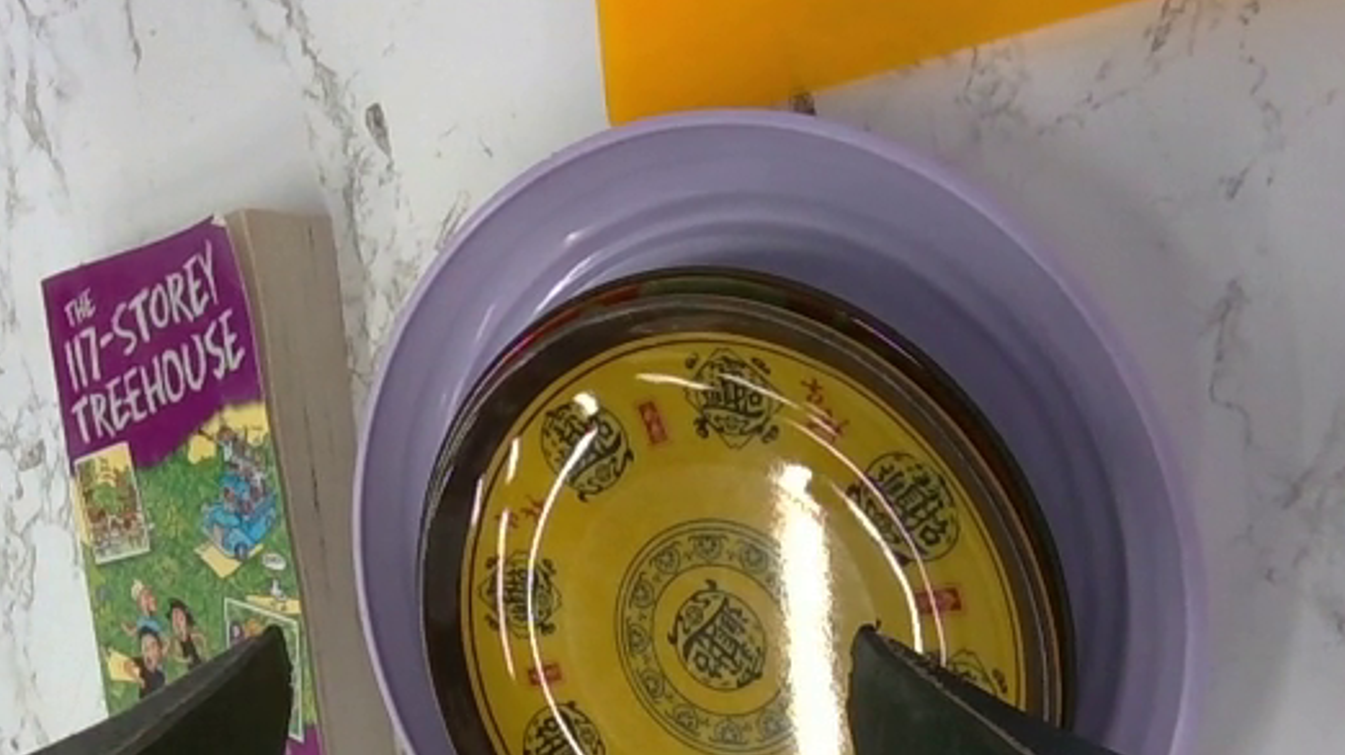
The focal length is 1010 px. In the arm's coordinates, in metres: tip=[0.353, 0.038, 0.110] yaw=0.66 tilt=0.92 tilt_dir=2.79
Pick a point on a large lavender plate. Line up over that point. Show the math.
Large lavender plate: at (1101, 441)
Going straight down, the gripper lands at: (783, 577)
Offset right in the picture ≈ 0.060 m
Offset up in the picture ≈ 0.030 m
Picture right, in the arm's axes = (cos(yaw), sin(yaw)) = (cos(0.66), sin(0.66)) = (0.790, 0.613)
Picture up, in the arm's axes = (-sin(yaw), cos(yaw)) = (-0.613, 0.790)
Move = offset right * picture right + offset up * picture up = 0.060 * (0.790, 0.613) + 0.030 * (-0.613, 0.790) = (0.029, 0.060) m
Goal = tip + move = (0.353, 0.038) + (0.029, 0.060) = (0.382, 0.098) m
Distance to move = sqrt(0.029^2 + 0.060^2) = 0.067 m
Lined up already (within 0.02 m)? 0.067 >= 0.02, so no
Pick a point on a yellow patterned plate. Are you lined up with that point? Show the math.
Yellow patterned plate: at (753, 635)
Going straight down, the gripper lands at: (783, 577)
Offset right in the picture ≈ -0.007 m
Offset up in the picture ≈ -0.014 m
Picture right, in the arm's axes = (cos(yaw), sin(yaw)) = (cos(0.66), sin(0.66)) = (0.790, 0.613)
Picture up, in the arm's axes = (-sin(yaw), cos(yaw)) = (-0.613, 0.790)
Move = offset right * picture right + offset up * picture up = -0.007 * (0.790, 0.613) + (-0.014) * (-0.613, 0.790) = (0.003, -0.015) m
Goal = tip + move = (0.353, 0.038) + (0.003, -0.015) = (0.356, 0.023) m
Distance to move = sqrt(0.003^2 + (-0.015)^2) = 0.015 m
Lined up (within 0.02 m)? 0.015 < 0.02, so yes
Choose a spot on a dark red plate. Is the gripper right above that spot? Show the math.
Dark red plate: at (452, 508)
Going straight down, the gripper lands at: (783, 577)
Offset right in the picture ≈ -0.085 m
Offset up in the picture ≈ 0.011 m
Picture right, in the arm's axes = (cos(yaw), sin(yaw)) = (cos(0.66), sin(0.66)) = (0.790, 0.613)
Picture up, in the arm's axes = (-sin(yaw), cos(yaw)) = (-0.613, 0.790)
Move = offset right * picture right + offset up * picture up = -0.085 * (0.790, 0.613) + 0.011 * (-0.613, 0.790) = (-0.074, -0.043) m
Goal = tip + move = (0.353, 0.038) + (-0.074, -0.043) = (0.279, -0.005) m
Distance to move = sqrt((-0.074)^2 + (-0.043)^2) = 0.086 m
Lined up (within 0.02 m)? 0.086 >= 0.02, so no
